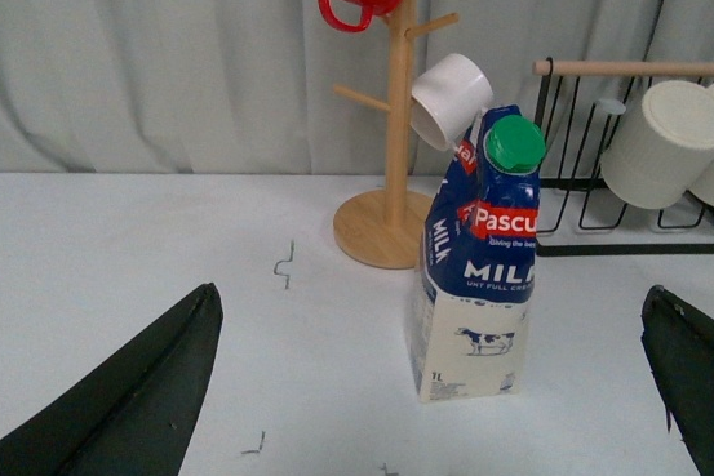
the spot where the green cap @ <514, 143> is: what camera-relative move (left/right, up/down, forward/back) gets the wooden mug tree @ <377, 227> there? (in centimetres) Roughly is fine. 7 right; 7 up; 25 back
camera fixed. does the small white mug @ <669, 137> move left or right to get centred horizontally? left
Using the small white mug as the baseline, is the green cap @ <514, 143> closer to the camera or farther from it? closer
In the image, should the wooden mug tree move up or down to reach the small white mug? up
